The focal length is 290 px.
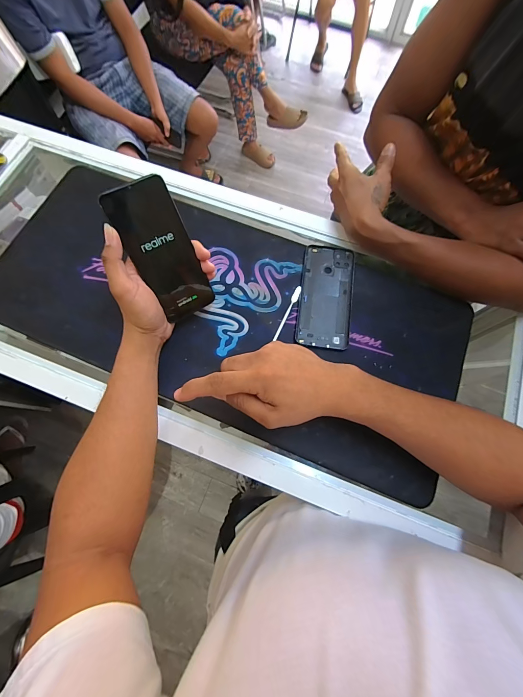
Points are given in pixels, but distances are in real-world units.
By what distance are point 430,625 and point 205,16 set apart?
1888 mm

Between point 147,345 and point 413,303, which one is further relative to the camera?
point 413,303

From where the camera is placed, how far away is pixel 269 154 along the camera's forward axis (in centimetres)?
174.5

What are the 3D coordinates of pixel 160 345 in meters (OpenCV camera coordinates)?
(-0.130, -0.004, 0.375)

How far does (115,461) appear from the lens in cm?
30.7

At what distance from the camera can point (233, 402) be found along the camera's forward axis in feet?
0.964

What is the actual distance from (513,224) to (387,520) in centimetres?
39.0

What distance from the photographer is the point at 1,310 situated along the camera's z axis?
16.52 inches

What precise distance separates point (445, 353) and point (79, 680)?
472 mm

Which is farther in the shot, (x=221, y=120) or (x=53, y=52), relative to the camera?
(x=221, y=120)

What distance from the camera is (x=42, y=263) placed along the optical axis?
0.438m

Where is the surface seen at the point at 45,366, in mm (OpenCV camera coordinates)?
(-296, 24, 400)

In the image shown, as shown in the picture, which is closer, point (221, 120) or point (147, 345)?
point (147, 345)

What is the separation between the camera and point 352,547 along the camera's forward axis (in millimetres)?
261

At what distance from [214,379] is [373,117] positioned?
0.511 metres

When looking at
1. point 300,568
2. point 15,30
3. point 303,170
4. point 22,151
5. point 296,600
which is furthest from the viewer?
point 303,170

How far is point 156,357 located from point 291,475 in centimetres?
22.5

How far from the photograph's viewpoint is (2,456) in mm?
1286

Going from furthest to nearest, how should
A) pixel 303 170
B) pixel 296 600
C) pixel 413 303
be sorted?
pixel 303 170 > pixel 413 303 > pixel 296 600

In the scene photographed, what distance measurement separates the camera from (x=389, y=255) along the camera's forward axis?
0.427 meters

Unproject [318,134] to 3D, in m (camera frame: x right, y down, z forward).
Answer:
(0.352, -1.313, 1.786)

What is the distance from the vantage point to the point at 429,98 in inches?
16.62

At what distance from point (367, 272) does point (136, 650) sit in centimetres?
48.0
